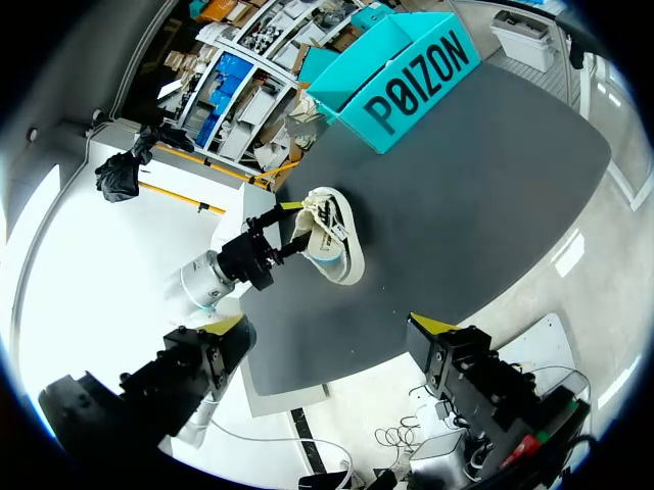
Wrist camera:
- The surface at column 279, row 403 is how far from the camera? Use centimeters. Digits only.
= 102.1
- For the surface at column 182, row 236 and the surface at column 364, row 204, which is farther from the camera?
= surface at column 182, row 236
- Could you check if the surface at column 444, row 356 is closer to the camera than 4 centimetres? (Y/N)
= N
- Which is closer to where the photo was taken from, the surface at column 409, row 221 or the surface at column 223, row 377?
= surface at column 223, row 377
